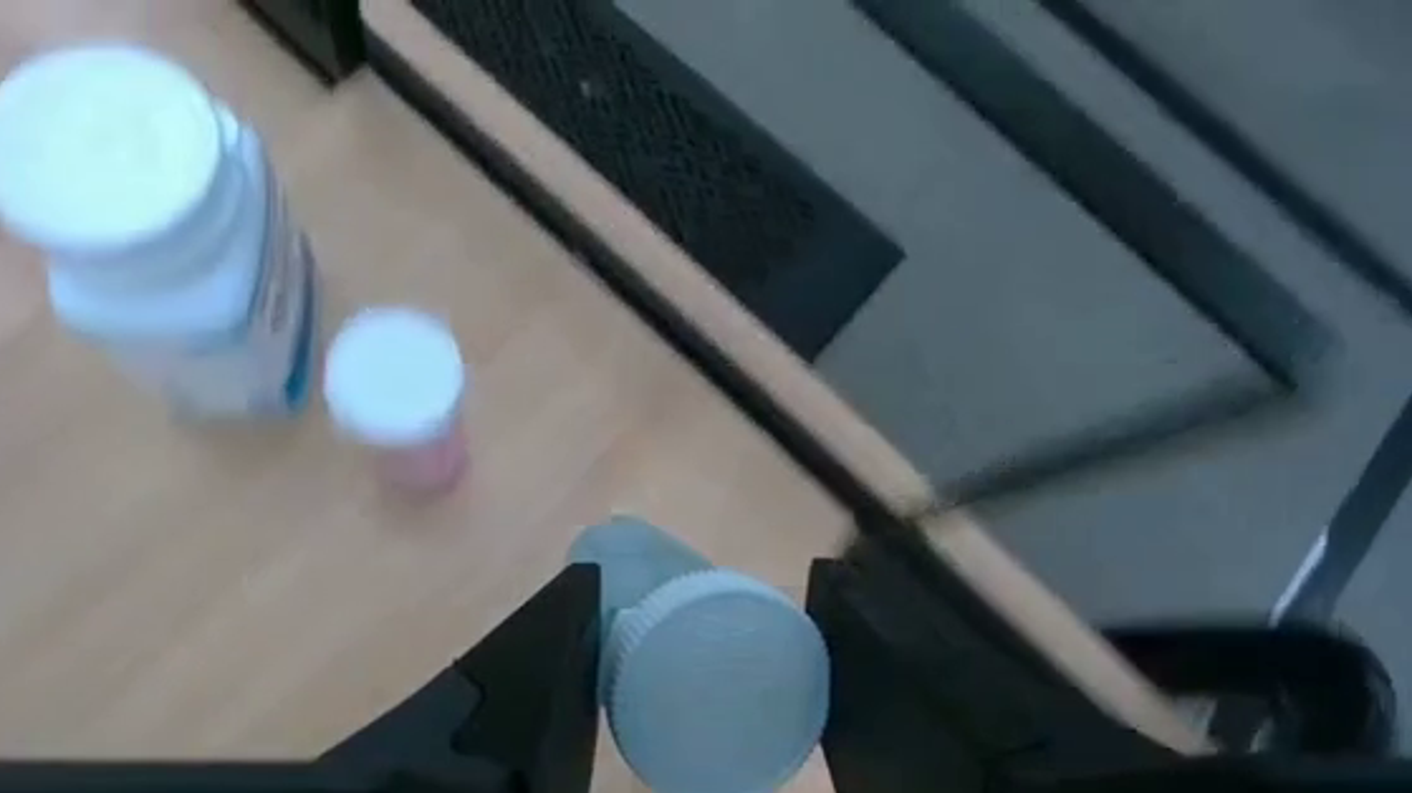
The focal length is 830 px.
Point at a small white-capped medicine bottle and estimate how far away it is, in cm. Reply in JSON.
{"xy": [119, 167], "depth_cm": 13.7}
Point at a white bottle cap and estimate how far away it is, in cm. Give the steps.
Position in the image: (395, 367)
Edge pixels: (324, 377), (463, 377)
Size in pixels = 463 - 324 = 139 px
True size ≈ 2.7 cm
Distance from the camera = focal length × true size / size in pixels = 830 × 2.7 / 139 = 16.1 cm
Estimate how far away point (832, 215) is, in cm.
62.1
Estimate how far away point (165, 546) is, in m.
0.20
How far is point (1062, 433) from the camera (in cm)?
125.2
